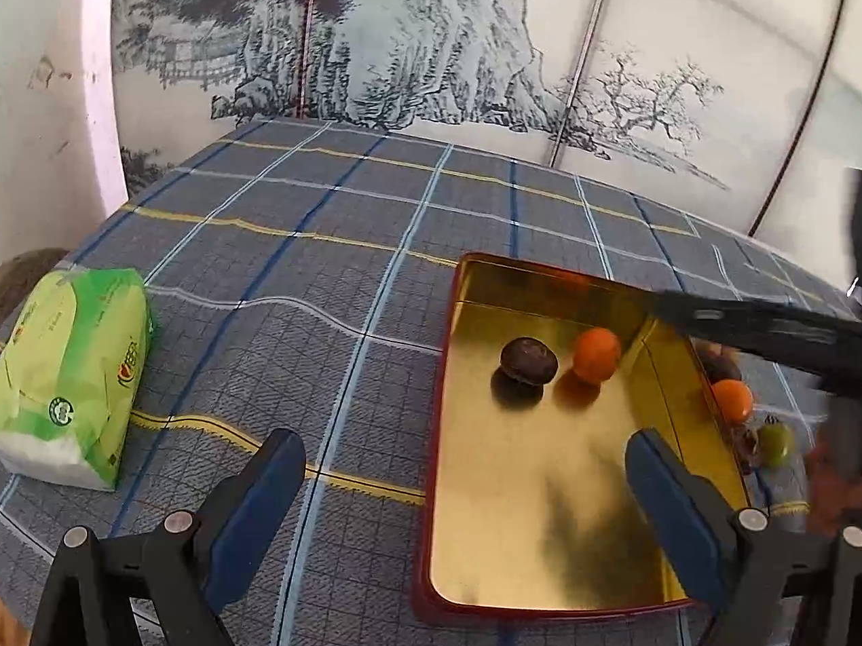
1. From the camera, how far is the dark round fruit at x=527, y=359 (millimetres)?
270 millimetres
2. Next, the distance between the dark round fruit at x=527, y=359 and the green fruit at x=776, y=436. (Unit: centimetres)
21 centimetres
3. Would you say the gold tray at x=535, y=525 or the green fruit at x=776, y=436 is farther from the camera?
the green fruit
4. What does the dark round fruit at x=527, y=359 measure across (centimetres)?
4 centimetres
